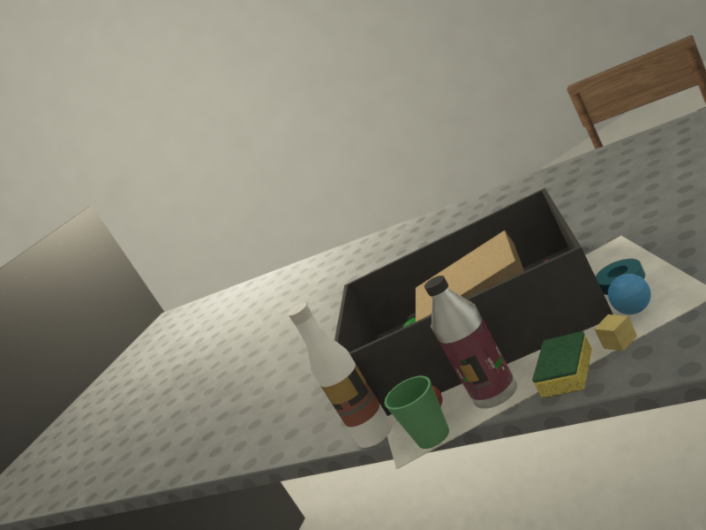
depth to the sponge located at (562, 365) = 101 centimetres
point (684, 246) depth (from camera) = 118 centimetres
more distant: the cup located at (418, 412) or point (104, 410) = Point (104, 410)
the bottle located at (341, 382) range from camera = 110 centimetres
